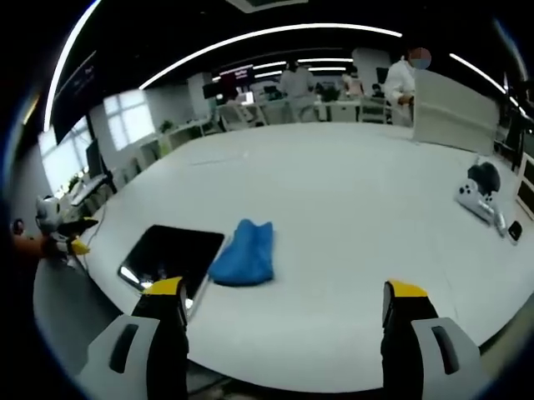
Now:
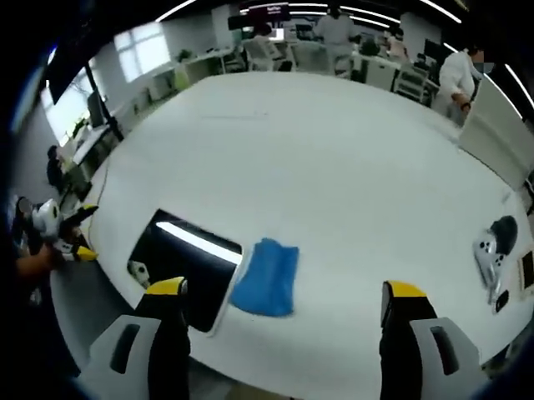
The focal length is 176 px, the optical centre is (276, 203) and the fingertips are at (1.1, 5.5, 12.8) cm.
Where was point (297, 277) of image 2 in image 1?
[275, 248]
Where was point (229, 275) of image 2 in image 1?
[211, 259]
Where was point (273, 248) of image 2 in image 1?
[248, 224]
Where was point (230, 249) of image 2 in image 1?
[213, 239]
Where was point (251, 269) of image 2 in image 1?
[229, 247]
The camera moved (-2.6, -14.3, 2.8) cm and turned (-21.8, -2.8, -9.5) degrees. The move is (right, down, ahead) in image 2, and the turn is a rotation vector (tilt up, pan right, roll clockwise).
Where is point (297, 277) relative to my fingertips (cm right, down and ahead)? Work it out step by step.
Same point in image 1: (275, 248)
Lens distortion: small
With the camera's turn undone = (275, 248) rotated by (21.8, 2.8, 9.5) degrees = (282, 180)
Disparity in y = 180 - 277 = -97 px
Pixels from centre = 180 - 203 = -23 px
Depth = (focal length * move down - pixels from centre * move ahead) / disparity = (176 * (-14.3) - (-23) * 2.8) / (-97) = (-2516.8 - (-64.4)) / (-97) = -2452.4 / (-97) = 25.3 cm
Right of the camera ~ 3.2 cm
Down from the camera ~ 11.4 cm
Offset = (right, down, depth) - fingertips = (3.2, 11.4, 25.3) - (1.1, 5.5, 12.8) = (2.1, 5.9, 12.5) cm
Would closing now pinch that exact spot? no
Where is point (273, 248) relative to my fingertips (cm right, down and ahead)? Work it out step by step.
Same point in image 1: (248, 224)
Lens distortion: small
With the camera's turn undone = (248, 224) rotated by (21.8, 2.8, 9.5) degrees = (259, 152)
Disparity in y = 152 - 248 = -96 px
Pixels from centre = 152 - 203 = -51 px
Depth = (focal length * move down - pixels from centre * move ahead) / disparity = (176 * (-14.3) - (-51) * 2.8) / (-96) = (-2516.8 - (-142.8)) / (-96) = -2374 / (-96) = 24.7 cm
Right of the camera ~ -0.5 cm
Down from the camera ~ 6.6 cm
Offset = (right, down, depth) - fingertips = (-0.5, 6.6, 24.7) - (1.1, 5.5, 12.8) = (-1.6, 1.1, 11.9) cm
Would closing now pinch that exact spot? no
